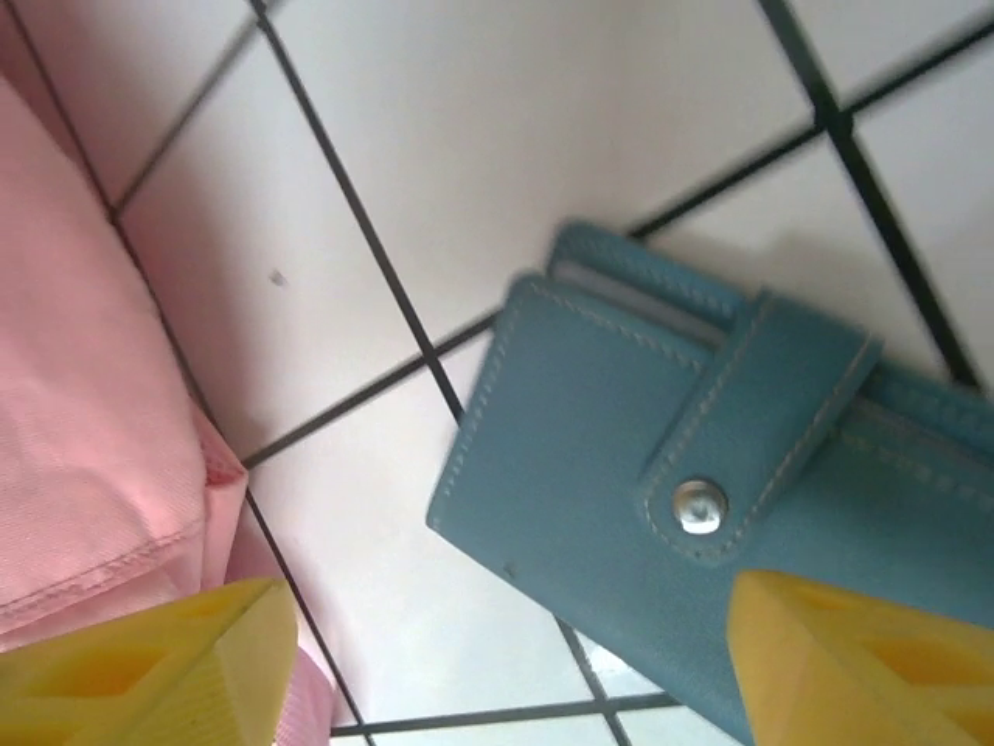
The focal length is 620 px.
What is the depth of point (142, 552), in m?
0.158
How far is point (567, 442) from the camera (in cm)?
12.6
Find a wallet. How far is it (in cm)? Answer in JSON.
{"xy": [684, 498], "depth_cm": 11.2}
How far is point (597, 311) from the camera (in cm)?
11.8
